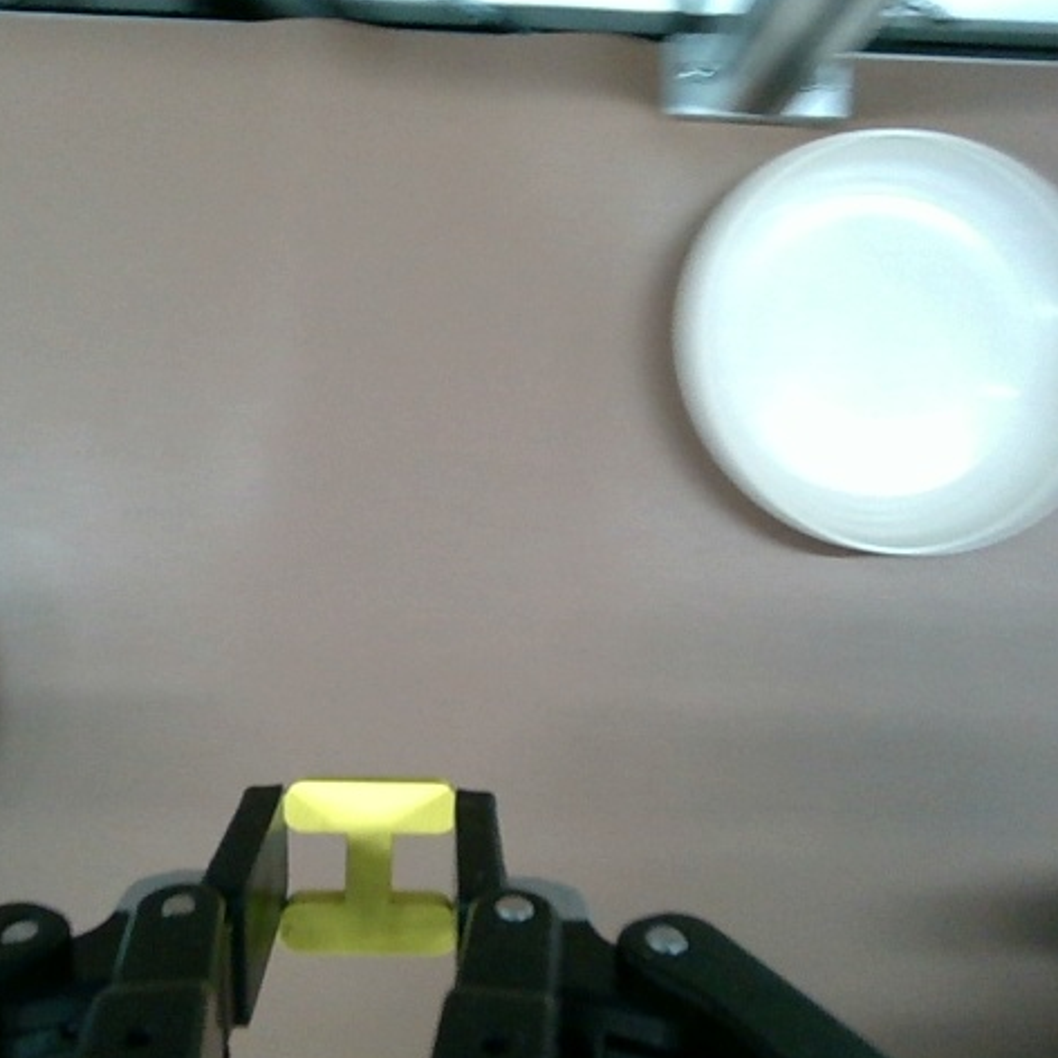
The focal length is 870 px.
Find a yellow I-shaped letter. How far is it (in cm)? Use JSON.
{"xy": [368, 866], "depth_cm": 14.8}
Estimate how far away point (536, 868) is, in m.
0.408
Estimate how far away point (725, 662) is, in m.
0.414
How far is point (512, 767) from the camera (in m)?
0.410
